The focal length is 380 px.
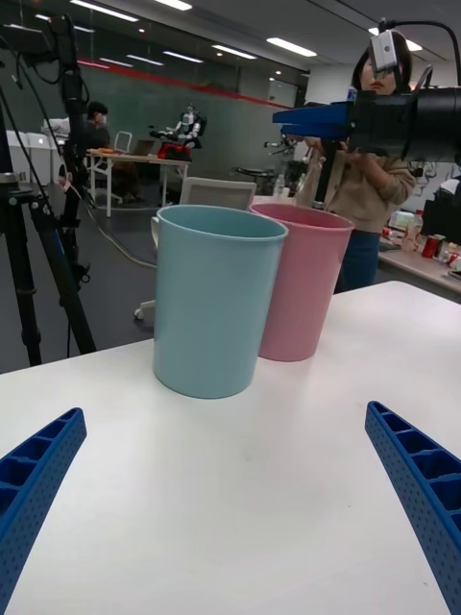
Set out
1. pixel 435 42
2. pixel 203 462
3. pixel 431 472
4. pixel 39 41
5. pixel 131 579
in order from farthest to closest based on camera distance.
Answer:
1. pixel 435 42
2. pixel 39 41
3. pixel 203 462
4. pixel 131 579
5. pixel 431 472

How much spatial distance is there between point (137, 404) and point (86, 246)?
317.2 cm

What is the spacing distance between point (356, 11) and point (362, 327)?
497.7 cm

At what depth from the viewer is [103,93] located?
470.0 cm

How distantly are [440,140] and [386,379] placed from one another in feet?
1.098

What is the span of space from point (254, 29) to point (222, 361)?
225.43 inches

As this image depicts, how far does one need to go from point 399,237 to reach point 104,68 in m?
4.502

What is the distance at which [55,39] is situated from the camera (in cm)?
72.8

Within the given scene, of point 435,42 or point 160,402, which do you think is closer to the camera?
point 160,402

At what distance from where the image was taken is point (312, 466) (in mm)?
390

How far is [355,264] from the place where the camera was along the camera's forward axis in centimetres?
166.3

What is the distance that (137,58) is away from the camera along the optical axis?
4.800m

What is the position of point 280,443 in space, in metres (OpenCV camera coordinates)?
(0.057, 0.146, 0.412)

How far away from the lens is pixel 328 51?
5.002m

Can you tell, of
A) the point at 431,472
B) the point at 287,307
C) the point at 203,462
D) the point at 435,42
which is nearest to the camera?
the point at 431,472

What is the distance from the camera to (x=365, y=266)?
1.671 meters

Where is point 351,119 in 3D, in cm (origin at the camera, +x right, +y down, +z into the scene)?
(12.9, -20.2, 39.8)

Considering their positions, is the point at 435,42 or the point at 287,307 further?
the point at 435,42

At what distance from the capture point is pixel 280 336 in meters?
0.548

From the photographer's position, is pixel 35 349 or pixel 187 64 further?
pixel 187 64

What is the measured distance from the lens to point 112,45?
15.163 ft

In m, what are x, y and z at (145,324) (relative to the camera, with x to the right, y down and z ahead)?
(-0.508, 0.090, 2.297)

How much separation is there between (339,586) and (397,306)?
27.74 inches
